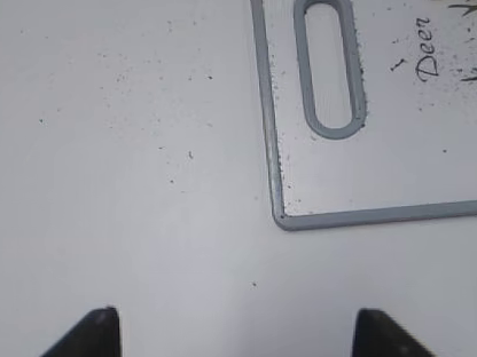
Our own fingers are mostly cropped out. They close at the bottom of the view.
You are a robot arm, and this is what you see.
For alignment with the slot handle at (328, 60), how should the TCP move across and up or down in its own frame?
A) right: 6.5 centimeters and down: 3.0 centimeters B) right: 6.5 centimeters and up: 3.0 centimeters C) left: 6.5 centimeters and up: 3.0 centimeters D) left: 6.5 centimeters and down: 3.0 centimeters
B) right: 6.5 centimeters and up: 3.0 centimeters
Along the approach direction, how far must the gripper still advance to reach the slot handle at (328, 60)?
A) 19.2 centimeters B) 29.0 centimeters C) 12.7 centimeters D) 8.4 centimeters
B) 29.0 centimeters
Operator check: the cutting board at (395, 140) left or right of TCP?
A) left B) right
B) right
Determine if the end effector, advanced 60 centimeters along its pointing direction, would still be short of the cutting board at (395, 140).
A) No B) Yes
A) No
